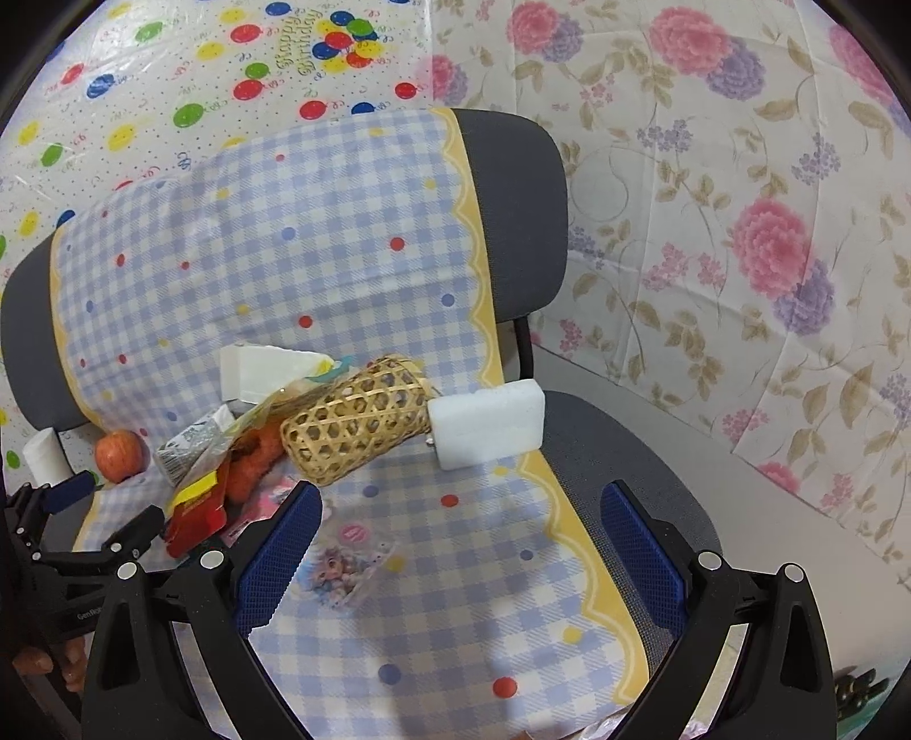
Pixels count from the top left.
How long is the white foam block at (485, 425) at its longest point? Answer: 10.2 cm
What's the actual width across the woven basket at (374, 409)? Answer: 7.8 cm
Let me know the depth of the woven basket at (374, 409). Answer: 30.3 cm
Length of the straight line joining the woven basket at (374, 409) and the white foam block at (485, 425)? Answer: 9.8 cm
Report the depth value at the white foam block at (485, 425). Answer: 30.8 cm
